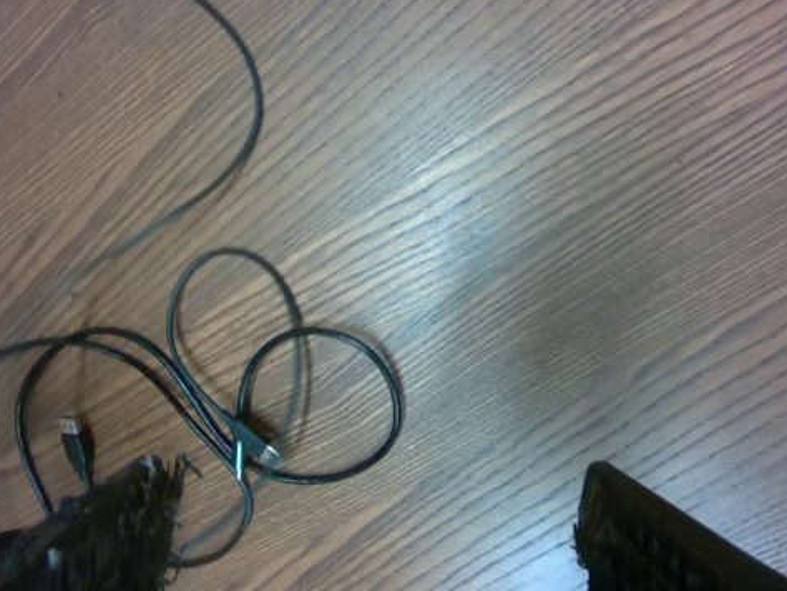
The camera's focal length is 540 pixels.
sideways alignment to the small plug at pixel (78, 442) (cm; positive means right) = -21.9
tool tip to the small plug at pixel (78, 442) along axis (cm) = 22.7
